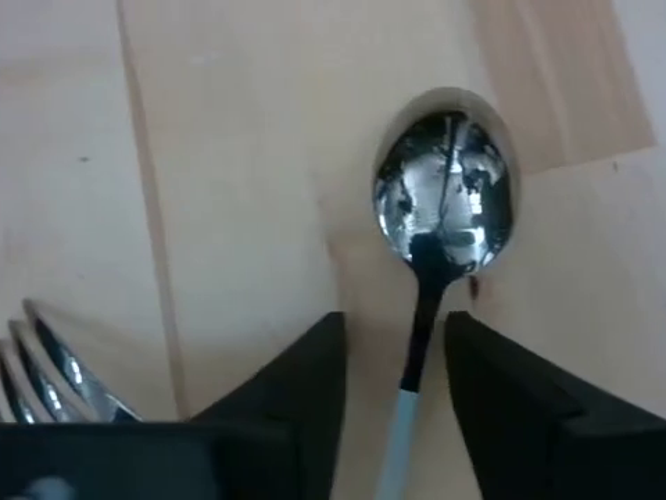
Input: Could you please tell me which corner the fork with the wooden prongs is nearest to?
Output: Bottom left, but its prongs are metal
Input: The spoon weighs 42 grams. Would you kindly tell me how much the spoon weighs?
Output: 42 grams
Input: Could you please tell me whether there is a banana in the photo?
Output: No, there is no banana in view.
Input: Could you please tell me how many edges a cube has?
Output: A cube has twelve edges.
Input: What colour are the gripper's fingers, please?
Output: Black
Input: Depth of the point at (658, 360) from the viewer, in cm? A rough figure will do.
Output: 10 cm
